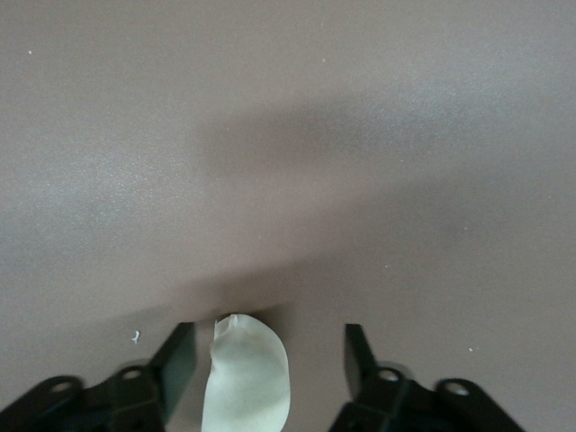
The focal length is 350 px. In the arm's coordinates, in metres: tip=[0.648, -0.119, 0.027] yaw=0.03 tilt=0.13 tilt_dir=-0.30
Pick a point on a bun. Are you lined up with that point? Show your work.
Bun: pixel (245, 379)
Going straight down, the gripper lands at: (268, 351)
Error right in the picture ≈ -0.011 m
Error up in the picture ≈ -0.008 m
Picture right, in the arm's axes = (cos(yaw), sin(yaw)) = (cos(0.03), sin(0.03)) = (1.000, 0.030)
Picture up, in the arm's axes = (-sin(yaw), cos(yaw)) = (-0.030, 1.000)
Move = error right × picture right + error up × picture up = -0.011 × (1.000, 0.030) + (-0.008) × (-0.030, 1.000) = (-0.011, -0.008) m
Target = tip + move = (0.648, -0.119) + (-0.011, -0.008) = (0.637, -0.127) m
Length of the move = √((-0.011)² + (-0.008)²) = 0.014 m
Lined up (within 0.02 m)? 0.014 < 0.02, so yes
